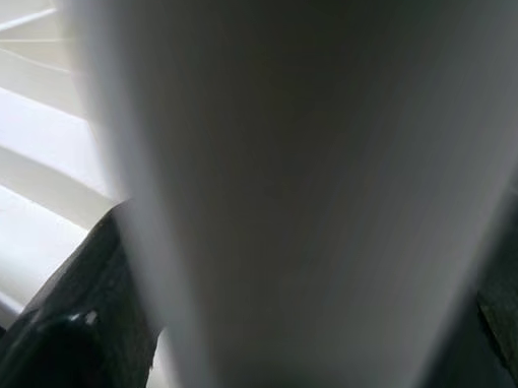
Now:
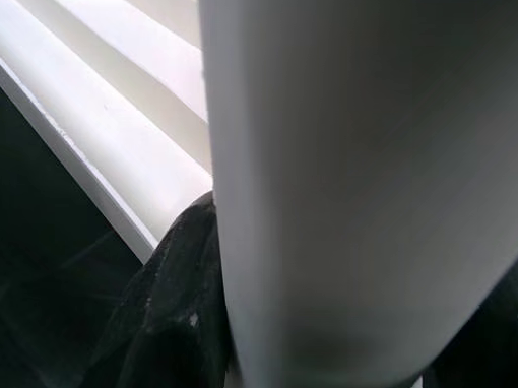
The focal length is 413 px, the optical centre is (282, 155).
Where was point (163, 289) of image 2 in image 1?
on the gripper
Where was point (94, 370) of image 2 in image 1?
on the gripper
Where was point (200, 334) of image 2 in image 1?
on the gripper
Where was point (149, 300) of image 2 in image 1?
on the gripper
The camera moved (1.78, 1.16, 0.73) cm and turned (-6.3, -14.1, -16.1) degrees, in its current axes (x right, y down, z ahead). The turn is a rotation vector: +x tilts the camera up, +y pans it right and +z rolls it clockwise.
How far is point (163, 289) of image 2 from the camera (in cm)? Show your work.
Match in image 1: it moves with the camera, so can't triangulate
Estimated depth ≈ 6.0 cm
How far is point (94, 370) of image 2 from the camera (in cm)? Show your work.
Match in image 1: it moves with the camera, so can't triangulate
Estimated depth ≈ 5.5 cm
